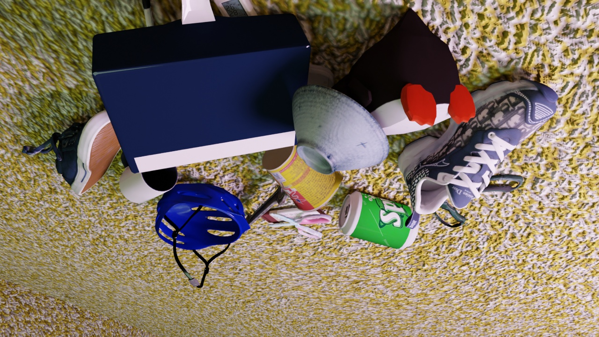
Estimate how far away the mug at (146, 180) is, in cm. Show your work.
Opposite edges: (119, 178), (177, 178)
Real size across the view ≈ 11.7 cm
Size in the image = 177 - 119 = 58 px
Focal length ≈ 430 px
Distance from the camera = focal length · real size / size in the image = 430 · 11.7 / 58 = 86.7 cm
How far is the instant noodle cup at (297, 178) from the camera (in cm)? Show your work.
Opposite edges: (263, 154), (333, 196)
Real size across the view ≈ 13.7 cm
Size in the image = √((333 - 263)² + (196 - 154)²) = 82 px
Distance from the camera = focal length · real size / size in the image = 430 · 13.7 / 82 = 71.8 cm
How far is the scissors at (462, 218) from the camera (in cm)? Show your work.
Opposite edges: (441, 223), (514, 174)
Real size across the view ≈ 16.3 cm
Size in the image = √((514 - 441)² + (223 - 174)²) = 88 px
Distance from the camera = focal length · real size / size in the image = 430 · 16.3 / 88 = 79.6 cm
